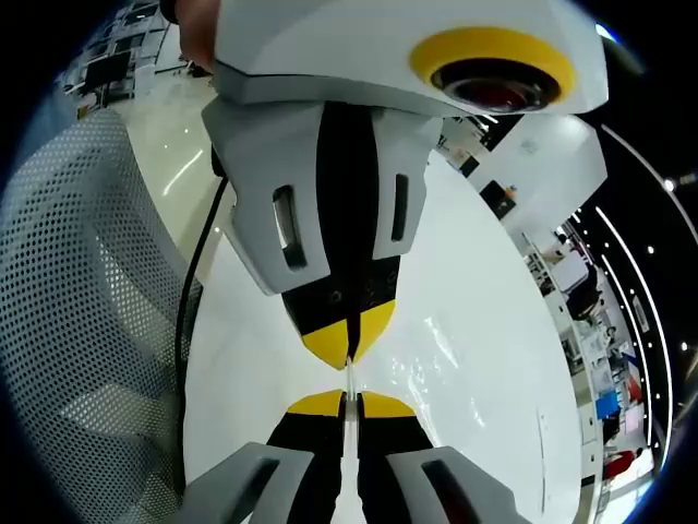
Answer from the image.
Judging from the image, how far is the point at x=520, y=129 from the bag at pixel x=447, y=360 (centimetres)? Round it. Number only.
269

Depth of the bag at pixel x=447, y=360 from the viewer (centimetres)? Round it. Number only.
27

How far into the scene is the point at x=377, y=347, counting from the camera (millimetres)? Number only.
227

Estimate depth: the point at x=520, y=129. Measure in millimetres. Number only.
1521

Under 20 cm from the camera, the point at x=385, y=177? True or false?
True.

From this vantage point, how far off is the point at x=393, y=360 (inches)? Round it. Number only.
9

